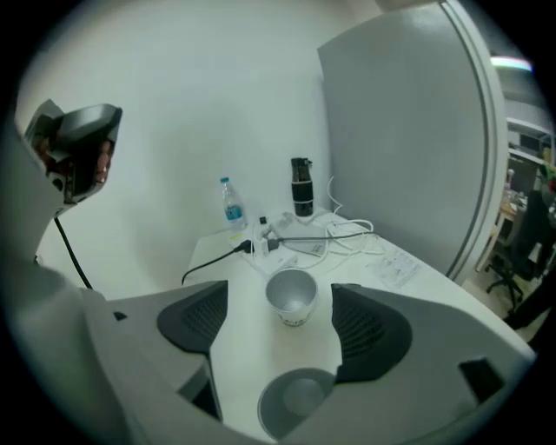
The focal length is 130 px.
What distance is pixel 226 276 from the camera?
1.042ft

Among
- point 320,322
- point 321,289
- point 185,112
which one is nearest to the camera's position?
point 320,322

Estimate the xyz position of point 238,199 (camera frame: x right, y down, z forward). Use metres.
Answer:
(-0.165, -0.085, 0.519)

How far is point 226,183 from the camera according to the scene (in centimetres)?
46.8

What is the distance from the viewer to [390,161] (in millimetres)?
301

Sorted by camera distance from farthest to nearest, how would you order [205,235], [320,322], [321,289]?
[205,235] → [321,289] → [320,322]

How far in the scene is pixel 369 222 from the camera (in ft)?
1.29

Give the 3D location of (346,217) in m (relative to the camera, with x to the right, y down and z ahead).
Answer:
(0.288, -0.011, 0.524)

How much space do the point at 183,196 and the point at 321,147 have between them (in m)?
0.64

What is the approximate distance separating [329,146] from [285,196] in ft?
1.10

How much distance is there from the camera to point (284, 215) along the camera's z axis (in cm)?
44.9

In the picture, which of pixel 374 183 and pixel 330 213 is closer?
pixel 374 183

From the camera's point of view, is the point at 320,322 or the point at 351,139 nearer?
the point at 320,322

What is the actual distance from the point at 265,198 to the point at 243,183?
0.366 feet

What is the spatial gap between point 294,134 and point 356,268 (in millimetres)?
544

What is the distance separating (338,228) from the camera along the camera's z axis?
440 millimetres

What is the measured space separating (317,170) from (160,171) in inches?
26.47

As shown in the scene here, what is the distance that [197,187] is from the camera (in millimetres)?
454

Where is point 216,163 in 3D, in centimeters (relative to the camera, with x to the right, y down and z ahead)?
(-23.6, -21.5, 44.8)

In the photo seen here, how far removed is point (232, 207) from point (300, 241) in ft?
0.96

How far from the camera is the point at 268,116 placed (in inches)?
17.41

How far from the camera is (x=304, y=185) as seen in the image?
52.4 cm
